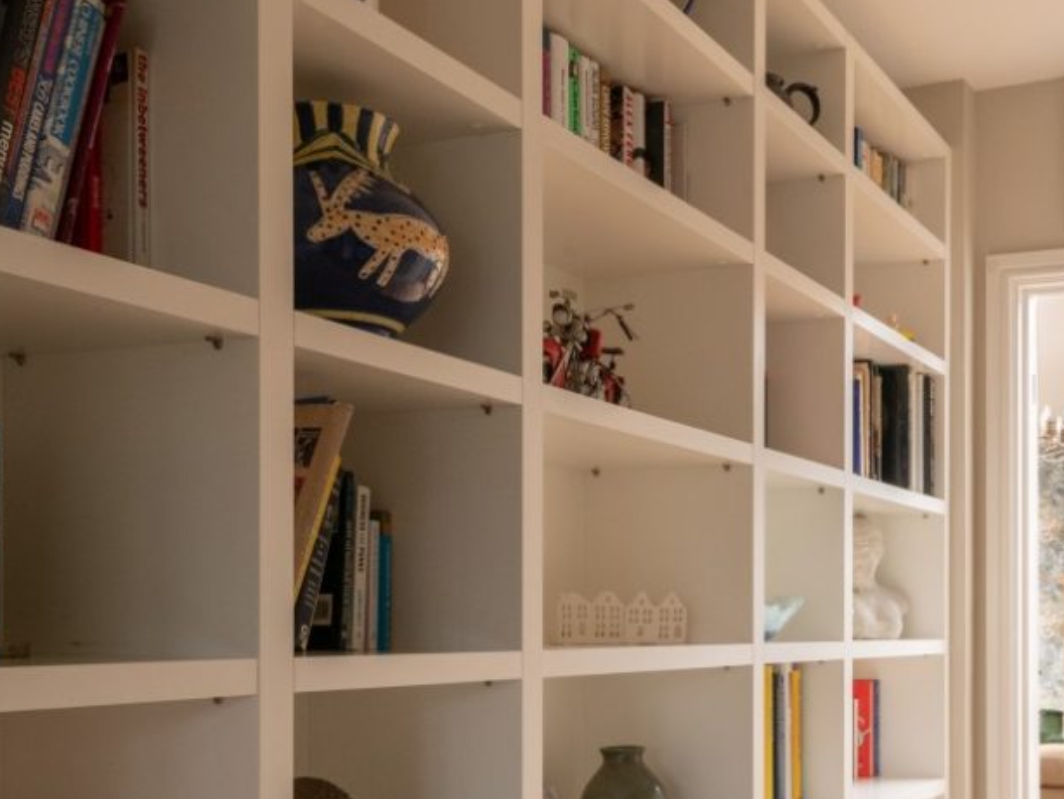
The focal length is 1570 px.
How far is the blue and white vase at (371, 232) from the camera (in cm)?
175.2
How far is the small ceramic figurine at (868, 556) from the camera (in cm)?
357.8
